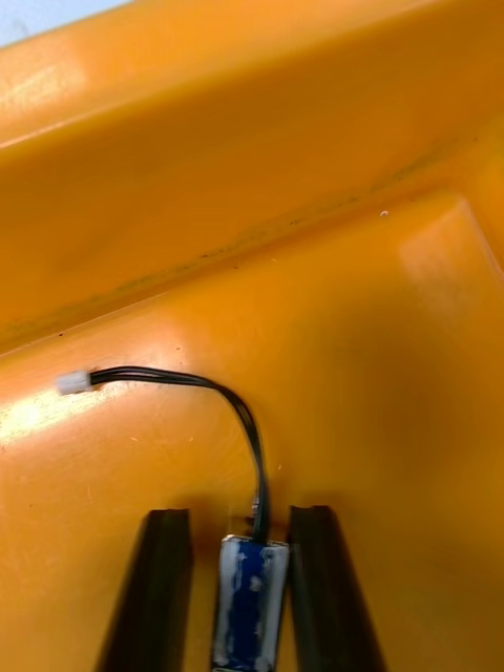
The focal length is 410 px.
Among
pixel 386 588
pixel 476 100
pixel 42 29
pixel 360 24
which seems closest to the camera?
pixel 360 24

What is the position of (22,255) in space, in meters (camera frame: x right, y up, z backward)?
(-0.039, 0.012, -0.072)

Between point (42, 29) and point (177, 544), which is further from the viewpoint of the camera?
point (42, 29)

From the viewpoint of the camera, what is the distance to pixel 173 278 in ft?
0.361

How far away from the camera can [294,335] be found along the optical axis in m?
0.114

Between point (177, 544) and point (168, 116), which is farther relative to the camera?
point (177, 544)

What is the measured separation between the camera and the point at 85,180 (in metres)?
0.060

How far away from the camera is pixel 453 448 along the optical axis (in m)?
0.109

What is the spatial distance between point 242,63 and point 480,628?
0.135 metres

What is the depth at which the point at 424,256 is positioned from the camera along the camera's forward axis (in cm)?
11.6

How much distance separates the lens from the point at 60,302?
0.097 meters

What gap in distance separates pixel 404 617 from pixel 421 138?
0.376 ft

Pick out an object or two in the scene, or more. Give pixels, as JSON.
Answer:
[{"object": "black cable", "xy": [259, 473]}]

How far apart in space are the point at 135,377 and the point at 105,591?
0.055 meters

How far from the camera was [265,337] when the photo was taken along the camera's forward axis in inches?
4.47

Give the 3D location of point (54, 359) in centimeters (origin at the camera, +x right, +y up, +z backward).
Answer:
(-5.2, -0.9, -11.3)

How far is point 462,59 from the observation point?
0.066 m
